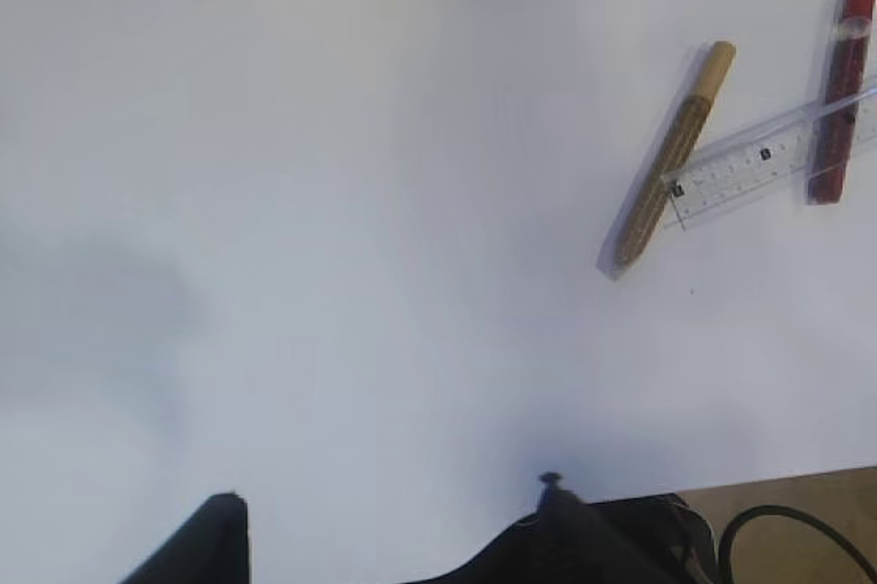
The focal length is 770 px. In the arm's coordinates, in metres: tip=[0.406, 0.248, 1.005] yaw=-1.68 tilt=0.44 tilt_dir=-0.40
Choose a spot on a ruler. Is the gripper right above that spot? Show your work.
Ruler: at (749, 165)
Going straight down, the gripper lands at: (312, 440)
Error right in the image ≈ 0.219 m
Error up in the image ≈ 0.140 m
Image right, in the arm's axes = (cos(yaw), sin(yaw)) = (cos(-1.68), sin(-1.68)) = (-0.109, -0.994)
Image up, in the arm's axes = (-sin(yaw), cos(yaw)) = (0.994, -0.109)
Move = error right × image right + error up × image up = 0.219 × (-0.109, -0.994) + 0.140 × (0.994, -0.109) = (0.115, -0.233) m
Target = tip + move = (0.406, 0.248) + (0.115, -0.233) = (0.521, 0.015) m
Distance to move = √(0.115² + (-0.233)²) = 0.260 m
Lined up (within 0.02 m)? 0.260 ≥ 0.02, so no
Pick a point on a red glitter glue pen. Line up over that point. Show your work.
Red glitter glue pen: at (833, 151)
Going straight down, the gripper lands at: (312, 440)
Error right in the image ≈ 0.261 m
Error up in the image ≈ 0.147 m
Image right, in the arm's axes = (cos(yaw), sin(yaw)) = (cos(-1.68), sin(-1.68)) = (-0.109, -0.994)
Image up, in the arm's axes = (-sin(yaw), cos(yaw)) = (0.994, -0.109)
Move = error right × image right + error up × image up = 0.261 × (-0.109, -0.994) + 0.147 × (0.994, -0.109) = (0.118, -0.275) m
Target = tip + move = (0.406, 0.248) + (0.118, -0.275) = (0.524, -0.027) m
Distance to move = √(0.118² + (-0.275)²) = 0.299 m
Lined up before the move (within 0.02 m)? 0.299 ≥ 0.02, so no
